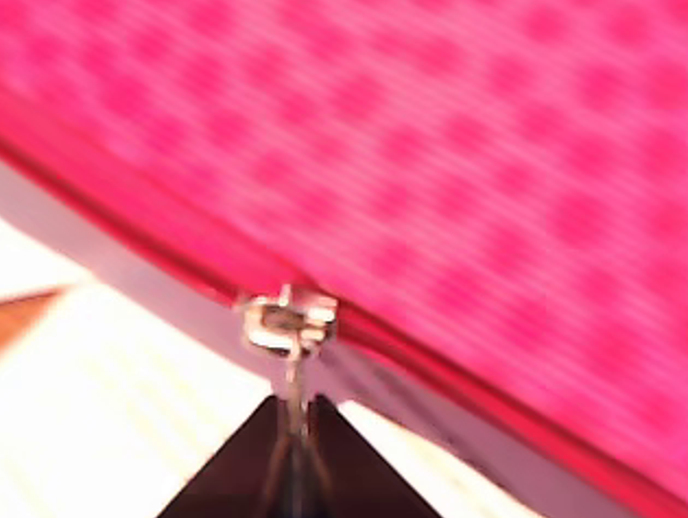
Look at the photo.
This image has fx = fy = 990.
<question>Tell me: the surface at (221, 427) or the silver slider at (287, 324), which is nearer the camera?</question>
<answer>The silver slider at (287, 324), by the look of it.</answer>
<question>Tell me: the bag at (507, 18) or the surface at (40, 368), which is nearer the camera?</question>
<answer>The bag at (507, 18), by the look of it.</answer>
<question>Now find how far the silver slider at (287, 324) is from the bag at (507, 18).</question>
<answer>It comes to 5.5 cm.</answer>
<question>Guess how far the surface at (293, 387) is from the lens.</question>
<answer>That's 12.8 cm.</answer>
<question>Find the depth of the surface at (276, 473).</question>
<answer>10.9 cm from the camera.</answer>
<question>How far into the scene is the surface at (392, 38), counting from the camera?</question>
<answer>I'd estimate 13.9 cm.</answer>
